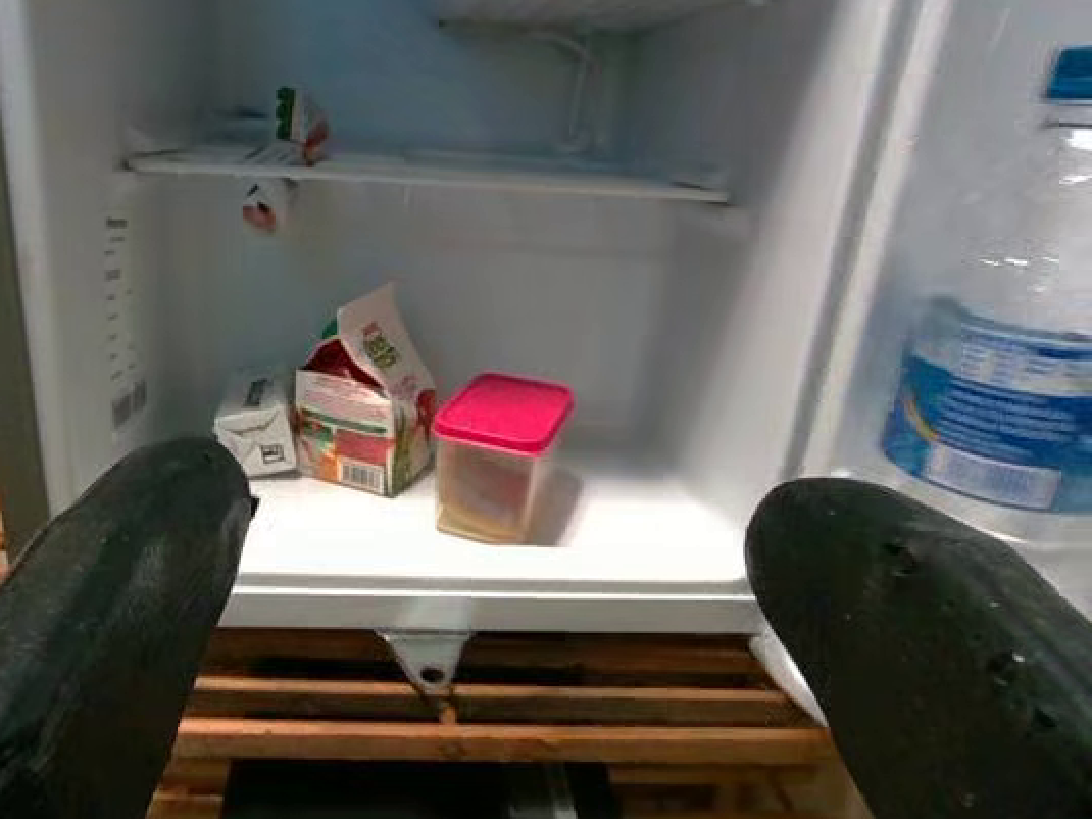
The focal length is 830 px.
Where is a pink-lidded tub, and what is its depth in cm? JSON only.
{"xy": [499, 456], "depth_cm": 43.7}
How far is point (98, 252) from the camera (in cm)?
40.7
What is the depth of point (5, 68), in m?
0.33
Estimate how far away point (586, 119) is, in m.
0.62
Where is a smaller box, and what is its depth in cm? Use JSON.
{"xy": [258, 423], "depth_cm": 48.9}
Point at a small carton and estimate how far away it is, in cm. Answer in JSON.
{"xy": [362, 419], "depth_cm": 47.9}
